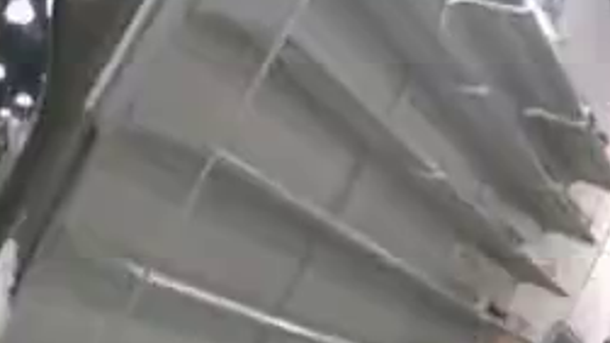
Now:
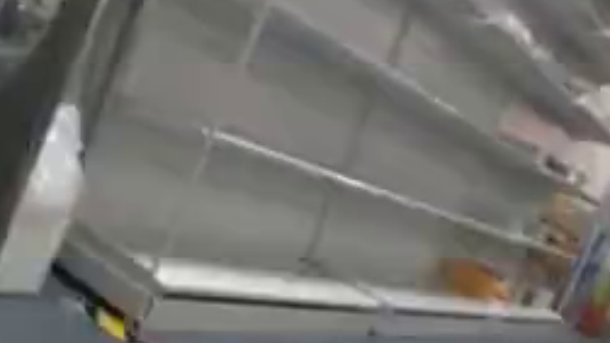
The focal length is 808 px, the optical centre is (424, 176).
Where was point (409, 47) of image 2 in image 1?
[357, 194]
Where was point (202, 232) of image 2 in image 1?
out of view
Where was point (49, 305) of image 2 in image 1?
out of view
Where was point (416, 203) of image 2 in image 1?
out of view
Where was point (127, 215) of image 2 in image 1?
out of view
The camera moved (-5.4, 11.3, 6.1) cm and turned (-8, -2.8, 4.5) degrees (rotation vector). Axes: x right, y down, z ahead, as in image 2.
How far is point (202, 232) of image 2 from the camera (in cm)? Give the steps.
In image 1: out of view, so can't triangulate
Estimated depth ≈ 229.9 cm
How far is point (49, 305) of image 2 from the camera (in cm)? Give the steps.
In image 1: out of view, so can't triangulate
Estimated depth ≈ 168.6 cm
